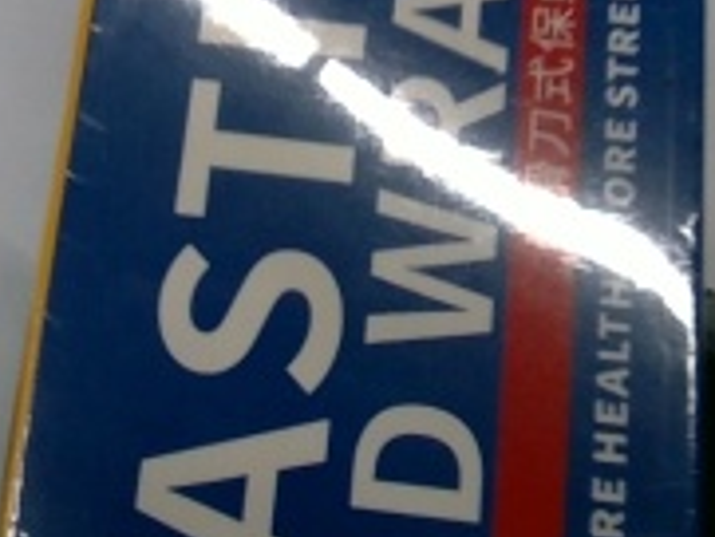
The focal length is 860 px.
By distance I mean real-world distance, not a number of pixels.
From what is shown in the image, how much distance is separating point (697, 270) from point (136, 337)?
43 millimetres

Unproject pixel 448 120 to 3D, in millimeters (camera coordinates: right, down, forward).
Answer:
(7, -12, 72)

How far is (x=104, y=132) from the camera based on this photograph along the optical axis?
0.068 meters

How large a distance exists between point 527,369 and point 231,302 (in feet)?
0.076

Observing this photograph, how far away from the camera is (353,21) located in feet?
0.239

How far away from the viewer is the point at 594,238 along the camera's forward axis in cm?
7.2

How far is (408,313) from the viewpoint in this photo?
0.069 metres

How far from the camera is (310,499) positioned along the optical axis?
0.065 meters

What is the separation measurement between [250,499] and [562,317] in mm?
28

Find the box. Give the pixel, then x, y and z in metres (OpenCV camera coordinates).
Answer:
(381, 274), at (0.002, 0.000, 0.069)

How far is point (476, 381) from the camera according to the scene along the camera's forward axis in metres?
0.069

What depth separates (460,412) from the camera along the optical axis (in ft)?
0.223

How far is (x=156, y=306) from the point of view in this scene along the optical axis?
2.58 inches

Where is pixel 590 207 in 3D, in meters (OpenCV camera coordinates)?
(0.018, -0.005, 0.073)

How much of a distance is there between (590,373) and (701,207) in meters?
0.016
